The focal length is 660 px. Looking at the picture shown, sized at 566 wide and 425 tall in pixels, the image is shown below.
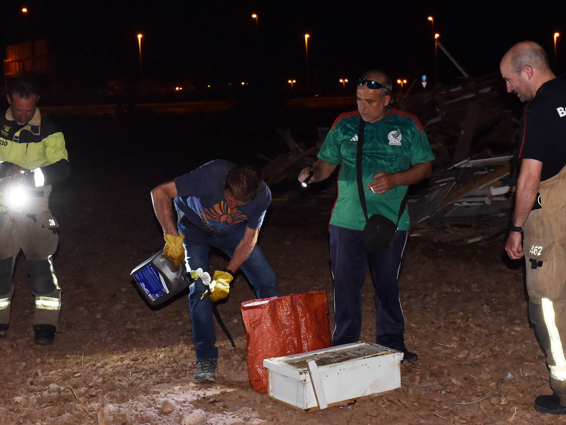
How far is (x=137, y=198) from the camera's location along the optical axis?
37.5ft

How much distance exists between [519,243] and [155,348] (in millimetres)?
2893

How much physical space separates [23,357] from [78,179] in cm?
903

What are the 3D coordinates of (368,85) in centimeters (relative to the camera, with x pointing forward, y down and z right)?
(424, -81, 55)

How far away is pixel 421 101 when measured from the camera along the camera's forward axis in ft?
39.5

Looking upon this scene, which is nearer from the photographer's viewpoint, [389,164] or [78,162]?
[389,164]

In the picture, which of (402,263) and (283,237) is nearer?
(402,263)

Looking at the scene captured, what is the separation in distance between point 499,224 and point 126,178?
7843mm

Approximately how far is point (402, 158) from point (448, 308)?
2.07 metres

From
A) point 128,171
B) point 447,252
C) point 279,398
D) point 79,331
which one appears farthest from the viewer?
point 128,171

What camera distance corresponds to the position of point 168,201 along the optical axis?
4327mm

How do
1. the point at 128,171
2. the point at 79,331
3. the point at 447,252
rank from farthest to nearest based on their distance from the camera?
1. the point at 128,171
2. the point at 447,252
3. the point at 79,331

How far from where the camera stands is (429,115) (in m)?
11.6

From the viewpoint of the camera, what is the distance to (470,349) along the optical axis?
16.1 ft

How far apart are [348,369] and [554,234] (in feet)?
4.43

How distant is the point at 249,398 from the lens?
4058 mm

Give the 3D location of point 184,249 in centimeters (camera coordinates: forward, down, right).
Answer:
(434, 24, -65)

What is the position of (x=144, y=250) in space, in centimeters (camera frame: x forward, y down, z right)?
(822, 47, -172)

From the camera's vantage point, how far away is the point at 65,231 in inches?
358

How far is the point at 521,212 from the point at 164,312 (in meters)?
3.55

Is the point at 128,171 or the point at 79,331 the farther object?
the point at 128,171

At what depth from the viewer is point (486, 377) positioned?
4.35 m

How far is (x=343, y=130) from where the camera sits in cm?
442
